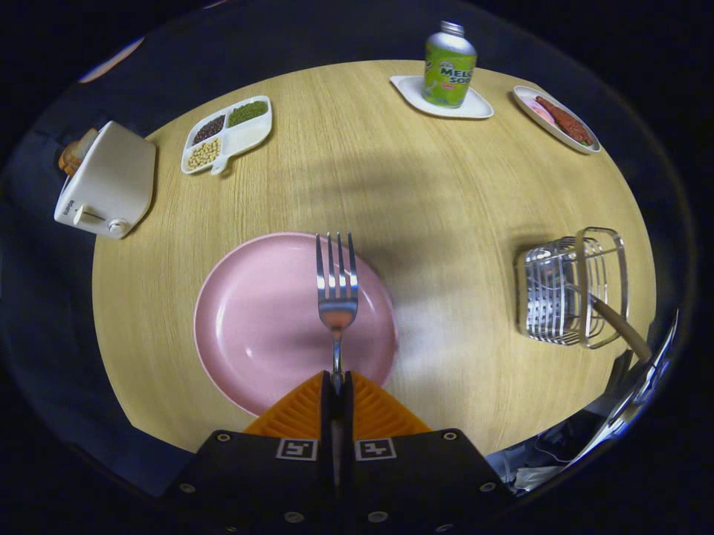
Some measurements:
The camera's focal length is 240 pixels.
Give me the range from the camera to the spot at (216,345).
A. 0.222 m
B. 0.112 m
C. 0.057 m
A
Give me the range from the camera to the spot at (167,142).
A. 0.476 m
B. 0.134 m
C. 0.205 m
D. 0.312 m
D
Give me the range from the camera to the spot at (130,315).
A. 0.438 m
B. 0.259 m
B
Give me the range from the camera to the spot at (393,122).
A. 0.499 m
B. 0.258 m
B
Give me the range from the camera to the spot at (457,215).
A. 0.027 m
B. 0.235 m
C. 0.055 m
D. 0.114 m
B
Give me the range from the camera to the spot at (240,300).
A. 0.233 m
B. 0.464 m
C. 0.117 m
A
